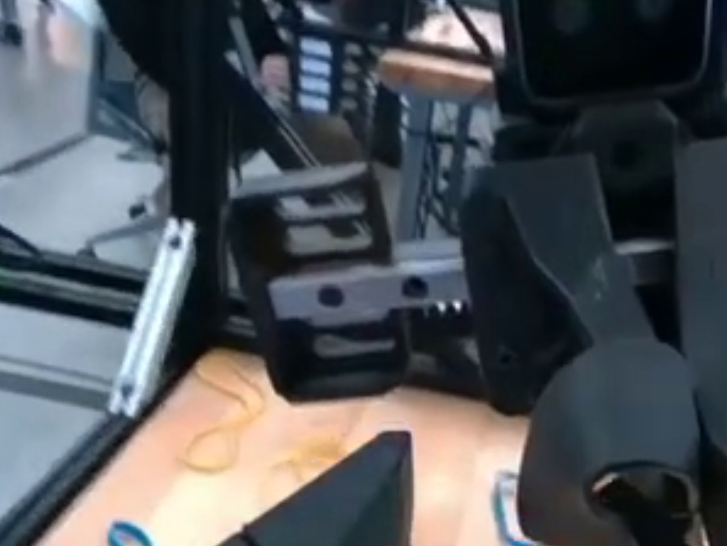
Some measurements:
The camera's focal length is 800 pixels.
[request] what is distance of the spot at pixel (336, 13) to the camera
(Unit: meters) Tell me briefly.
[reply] The depth of the spot at pixel (336, 13) is 1.968 m.
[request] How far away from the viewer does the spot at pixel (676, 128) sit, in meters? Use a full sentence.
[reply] In this image, the depth of the spot at pixel (676, 128) is roughly 0.175 m.
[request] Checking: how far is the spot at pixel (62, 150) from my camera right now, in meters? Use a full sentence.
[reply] From where the picture was taken, the spot at pixel (62, 150) is about 3.448 m away.
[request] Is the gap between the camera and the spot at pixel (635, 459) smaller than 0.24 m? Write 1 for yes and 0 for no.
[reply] 1
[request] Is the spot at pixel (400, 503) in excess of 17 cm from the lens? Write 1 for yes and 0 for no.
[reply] 0
